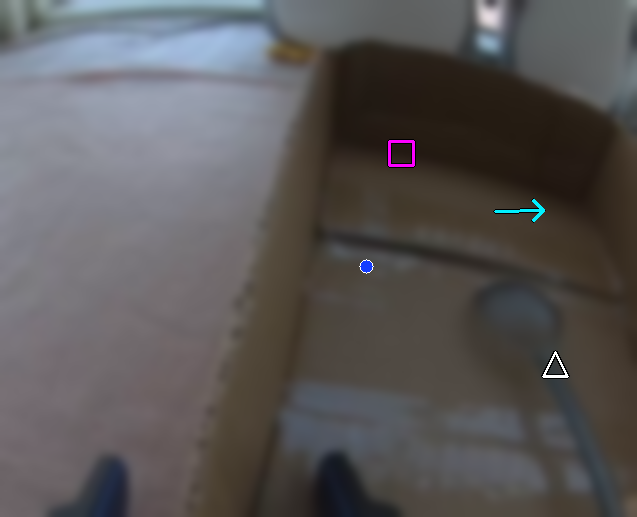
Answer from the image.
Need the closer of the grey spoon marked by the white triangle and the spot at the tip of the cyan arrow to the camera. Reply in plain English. Measured from the camera, the closer of the grey spoon marked by the white triangle and the spot at the tip of the cyan arrow is the grey spoon marked by the white triangle.
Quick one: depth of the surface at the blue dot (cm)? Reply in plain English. The surface at the blue dot has a depth from the camera of 18.4 centimeters.
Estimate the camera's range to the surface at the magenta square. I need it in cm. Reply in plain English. The camera sees the surface at the magenta square at a depth of 24.8 centimeters.
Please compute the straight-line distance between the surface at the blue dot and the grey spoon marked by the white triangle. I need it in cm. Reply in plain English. Going straight from the surface at the blue dot to the grey spoon marked by the white triangle covers 8.4 centimeters.
